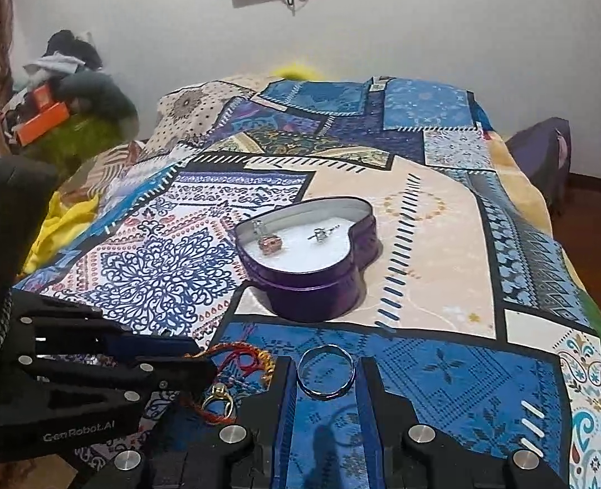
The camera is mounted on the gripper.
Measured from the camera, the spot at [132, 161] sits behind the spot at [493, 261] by 81.9 cm.
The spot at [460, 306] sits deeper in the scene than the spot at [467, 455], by 12.4 cm.
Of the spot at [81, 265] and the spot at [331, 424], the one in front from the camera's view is the spot at [331, 424].
